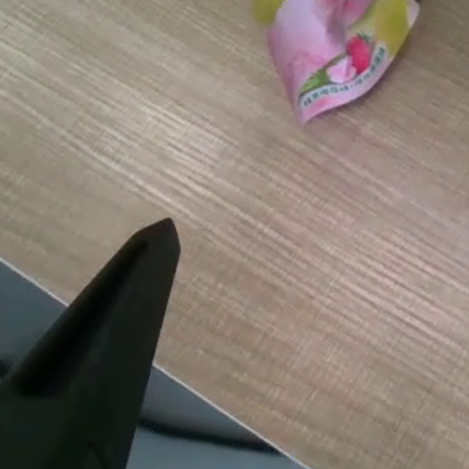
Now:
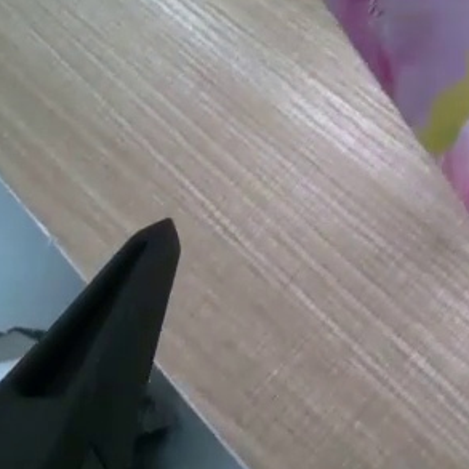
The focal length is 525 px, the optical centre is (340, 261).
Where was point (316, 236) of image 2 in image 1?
[165, 145]
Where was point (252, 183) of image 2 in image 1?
[100, 107]
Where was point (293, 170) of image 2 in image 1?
[138, 95]
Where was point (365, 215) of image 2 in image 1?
[207, 125]
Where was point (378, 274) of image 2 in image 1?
[223, 169]
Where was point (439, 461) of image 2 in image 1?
[290, 302]
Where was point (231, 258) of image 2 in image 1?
[87, 171]
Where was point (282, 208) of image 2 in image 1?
[132, 126]
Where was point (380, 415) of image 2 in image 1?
[238, 277]
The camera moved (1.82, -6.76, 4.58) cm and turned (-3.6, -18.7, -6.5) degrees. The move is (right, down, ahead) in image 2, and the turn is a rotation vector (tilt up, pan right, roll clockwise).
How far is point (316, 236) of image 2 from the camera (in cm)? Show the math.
Match in image 1: (165, 145)
Lens distortion: small
Without the rotation = (165, 145) rotated by (3.6, 18.7, 6.5) degrees = (356, 107)
Disparity in y = 107 − 236 = -129 px
Pixels from centre = 107 − 261 = -154 px
Depth = (focal length × move down − pixels from centre × move ahead) / disparity = (525 × (-6.76) − (-154) × 4.58) / (-129) = (-3549 − (-705.32)) / (-129) = -2843.68 / (-129) = 22.0 cm
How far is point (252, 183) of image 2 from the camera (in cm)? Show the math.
Match in image 1: (100, 107)
Lens distortion: small
Without the rotation = (100, 107) rotated by (3.6, 18.7, 6.5) degrees = (302, 69)
Disparity in y = 69 − 183 = -114 px
Pixels from centre = 69 − 261 = -192 px
Depth = (focal length × move down − pixels from centre × move ahead) / disparity = (525 × (-6.76) − (-192) × 4.58) / (-114) = (-3549 − (-879.36)) / (-114) = -2669.64 / (-114) = 23.4 cm
